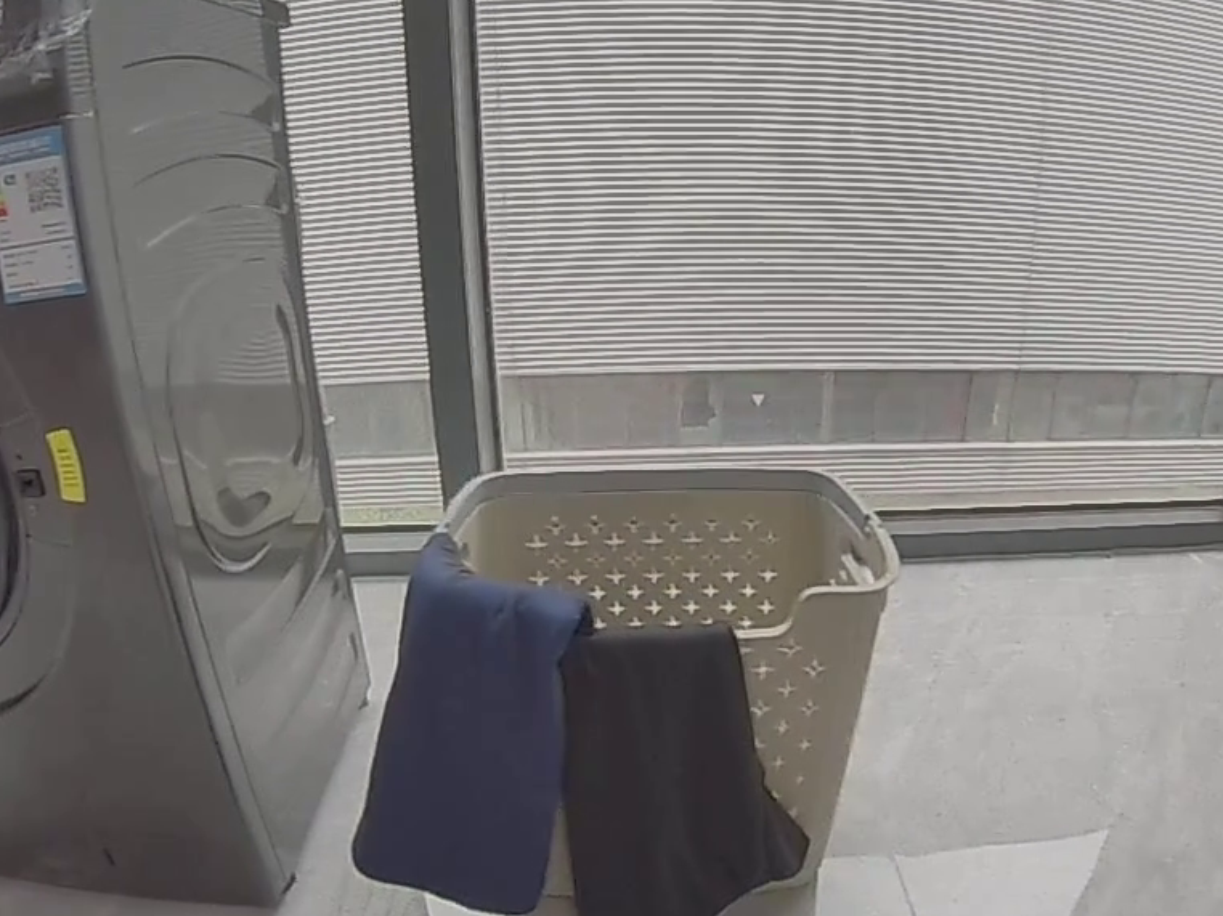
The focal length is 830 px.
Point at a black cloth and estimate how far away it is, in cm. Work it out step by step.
Location: (679, 823)
Endpoints: (566, 808), (767, 785)
Size in pixels = sqrt((767 - 566)^2 + (808 - 785)^2) = 202 px
True size ≈ 15.9 cm
Depth = focal length * true size / size in pixels = 830 * 15.9 / 202 = 65.3 cm
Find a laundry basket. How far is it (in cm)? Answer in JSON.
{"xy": [776, 559], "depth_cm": 85.5}
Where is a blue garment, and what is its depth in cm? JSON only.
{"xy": [466, 780], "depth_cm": 62.5}
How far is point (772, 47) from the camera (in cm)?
110.6
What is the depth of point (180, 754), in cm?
64.1
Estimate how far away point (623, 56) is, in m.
1.110
